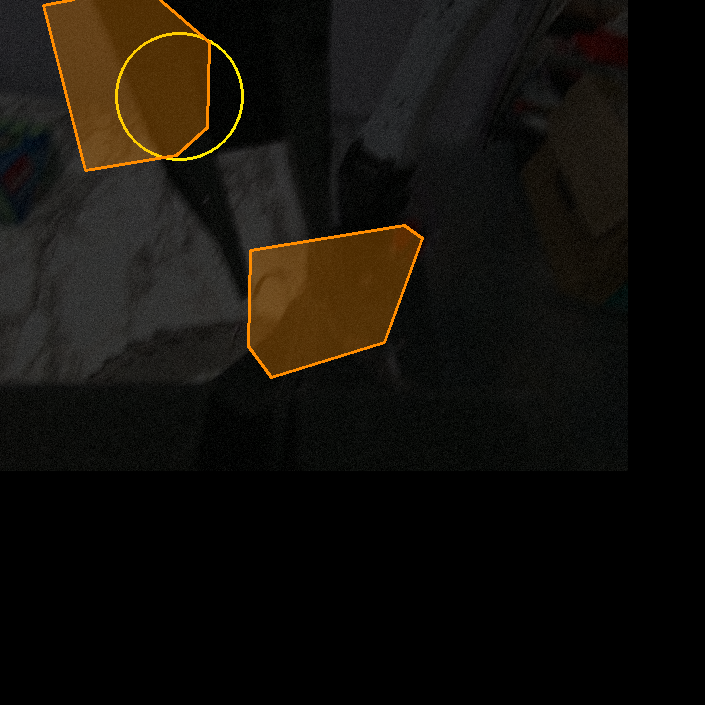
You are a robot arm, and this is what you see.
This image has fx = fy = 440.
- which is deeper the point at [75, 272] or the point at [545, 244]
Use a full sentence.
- Of the point at [75, 272] and the point at [545, 244], the one farther from the camera is the point at [545, 244].
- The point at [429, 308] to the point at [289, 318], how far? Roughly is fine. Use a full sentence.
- A straight line from the point at [429, 308] to the point at [289, 318] would be 47cm long.
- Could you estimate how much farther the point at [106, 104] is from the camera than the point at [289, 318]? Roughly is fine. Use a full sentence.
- The distance from the camera to the point at [106, 104] exceeds that to the point at [289, 318] by 69cm.
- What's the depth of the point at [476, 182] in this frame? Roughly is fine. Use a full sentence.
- The image puts the point at [476, 182] at a depth of 76cm.
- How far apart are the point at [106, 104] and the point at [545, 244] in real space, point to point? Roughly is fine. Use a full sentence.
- Between the point at [106, 104] and the point at [545, 244], the distance is 78cm.
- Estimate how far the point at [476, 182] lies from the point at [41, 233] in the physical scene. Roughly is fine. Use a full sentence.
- The 3D distance between the point at [41, 233] and the point at [476, 182] comes to 67cm.
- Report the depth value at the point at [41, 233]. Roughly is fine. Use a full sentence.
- The distance between the camera and the point at [41, 233] comes out to 56cm.
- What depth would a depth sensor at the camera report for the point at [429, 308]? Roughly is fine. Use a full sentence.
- The distance between the lens and the point at [429, 308] is 56cm.
